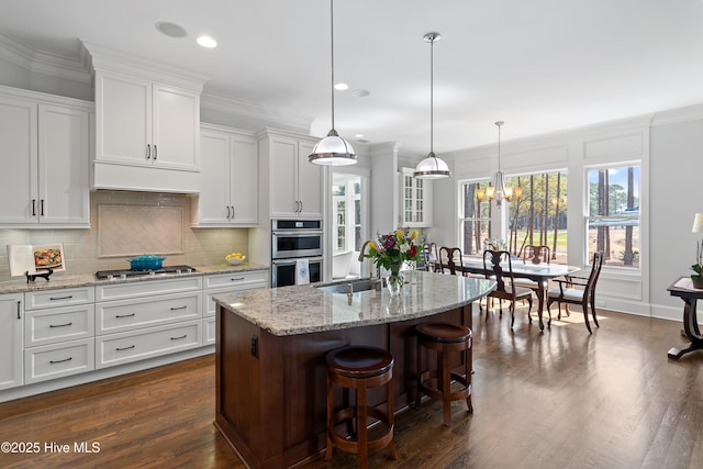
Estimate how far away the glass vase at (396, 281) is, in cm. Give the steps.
Opposite edges: (399, 263), (397, 295)
Physical size ~ 24.0 cm
Size in pixels = sqrt((399 - 397)**2 + (295 - 263)**2) = 32 px
Focal length ~ 370 px
Distance from the camera = focal length * physical size / size in pixels = 370 * 24.0 / 32 = 277.5 cm
